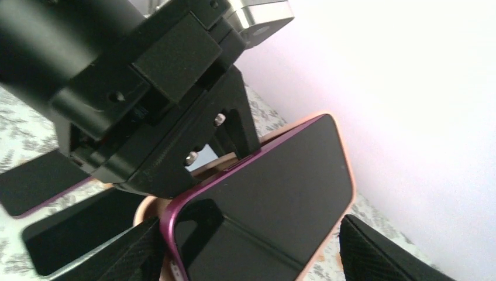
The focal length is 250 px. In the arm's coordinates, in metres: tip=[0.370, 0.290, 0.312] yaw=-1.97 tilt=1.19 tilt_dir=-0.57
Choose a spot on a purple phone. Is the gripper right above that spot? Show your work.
Purple phone: pixel (266, 193)
Going straight down, the gripper lands at: (242, 242)
Offset right in the image: about 0.010 m
Offset up in the image: about 0.024 m
Image right, in the arm's axes = (cos(yaw), sin(yaw)) = (cos(-1.97), sin(-1.97)) = (-0.389, -0.921)
Image up, in the arm's axes = (-sin(yaw), cos(yaw)) = (0.921, -0.389)
Move = offset right * image right + offset up * image up = 0.010 * (-0.389, -0.921) + 0.024 * (0.921, -0.389) = (0.018, -0.019) m
Target = tip + move = (0.370, 0.290) + (0.018, -0.019) = (0.388, 0.271) m
Distance to move = sqrt(0.018^2 + (-0.019)^2) = 0.026 m
Lined up (within 0.02 m)? 0.026 >= 0.02, so no
